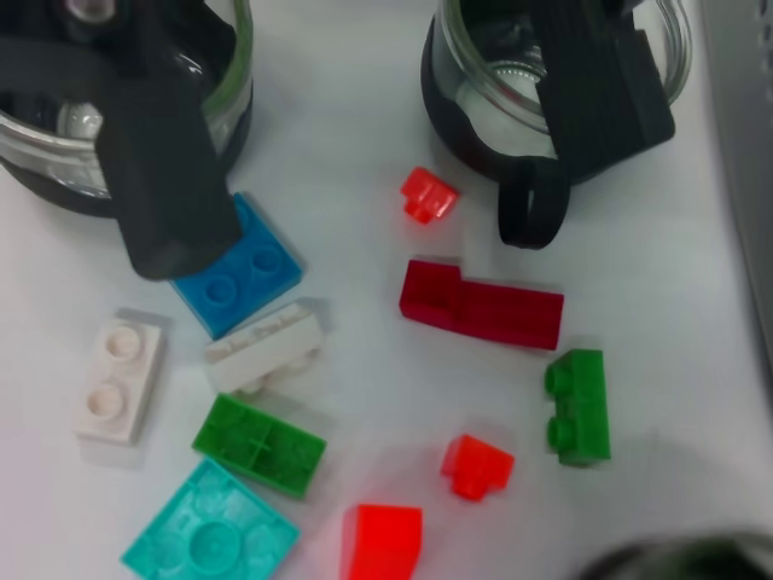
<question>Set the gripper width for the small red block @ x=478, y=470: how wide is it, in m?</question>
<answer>0.02 m</answer>
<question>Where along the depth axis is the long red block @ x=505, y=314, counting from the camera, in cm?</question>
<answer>22 cm</answer>
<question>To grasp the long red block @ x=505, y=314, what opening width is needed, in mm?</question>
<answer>17 mm</answer>
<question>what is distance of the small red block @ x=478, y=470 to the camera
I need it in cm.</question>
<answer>20 cm</answer>
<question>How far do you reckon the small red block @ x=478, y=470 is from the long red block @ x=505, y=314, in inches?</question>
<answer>2 in</answer>
